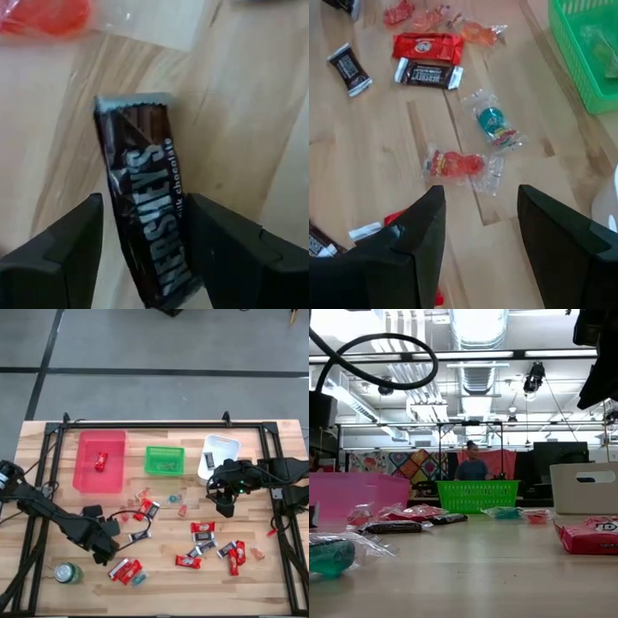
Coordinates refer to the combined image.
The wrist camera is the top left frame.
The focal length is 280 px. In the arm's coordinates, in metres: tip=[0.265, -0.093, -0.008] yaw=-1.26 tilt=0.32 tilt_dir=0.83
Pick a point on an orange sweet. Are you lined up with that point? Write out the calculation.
Orange sweet: pixel (29, 15)
Where the gripper would land: (146, 205)
Gap right in the image ≈ -0.045 m
Gap up in the image ≈ 0.074 m
Image right, in the arm's axes = (cos(yaw), sin(yaw)) = (cos(-1.26), sin(-1.26)) = (0.306, -0.952)
Image up, in the arm's axes = (-sin(yaw), cos(yaw)) = (0.952, 0.306)
Move = gap right · image right + gap up · image up = -0.045 · (0.306, -0.952) + 0.074 · (0.952, 0.306) = (0.057, 0.065) m
Target = tip + move = (0.265, -0.093) + (0.057, 0.065) = (0.322, -0.028) m
Length of the move = √(0.057² + 0.065²) = 0.086 m
Lined up (within 0.02 m)? 0.086 ≥ 0.02, so no
